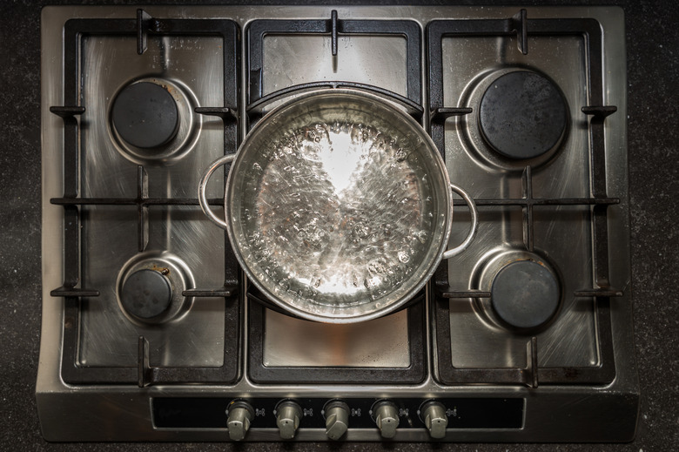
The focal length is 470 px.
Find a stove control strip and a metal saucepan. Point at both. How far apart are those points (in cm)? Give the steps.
Stove control strip: at (334, 415), depth ~ 51.0 cm
Metal saucepan: at (337, 206), depth ~ 49.4 cm
Difference in the image plane ~ 22.8 cm
Depth difference = 51.0 - 49.4 = 1.6 cm
Distance = sqrt(difference in the image plane**2 + depth difference**2) = sqrt(22.8**2 + 1.6**2) = 22.9 cm
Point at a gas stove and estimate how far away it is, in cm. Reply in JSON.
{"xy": [272, 363], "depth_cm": 53.2}
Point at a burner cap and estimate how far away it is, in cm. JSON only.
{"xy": [522, 115], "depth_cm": 50.7}
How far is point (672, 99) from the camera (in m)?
0.571
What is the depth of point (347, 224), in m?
0.492
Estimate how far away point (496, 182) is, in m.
0.529
